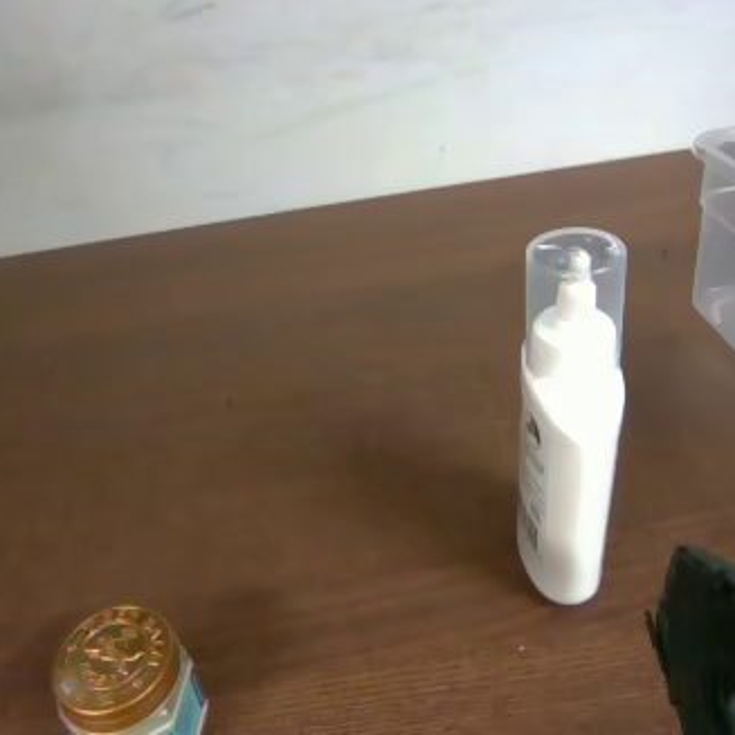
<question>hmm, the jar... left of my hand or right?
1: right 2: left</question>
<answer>2</answer>
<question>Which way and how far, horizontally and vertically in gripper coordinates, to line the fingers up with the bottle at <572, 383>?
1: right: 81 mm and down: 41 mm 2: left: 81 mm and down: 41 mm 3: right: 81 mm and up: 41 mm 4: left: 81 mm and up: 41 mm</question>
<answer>1</answer>
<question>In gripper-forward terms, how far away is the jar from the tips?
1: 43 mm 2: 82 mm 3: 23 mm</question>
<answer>2</answer>
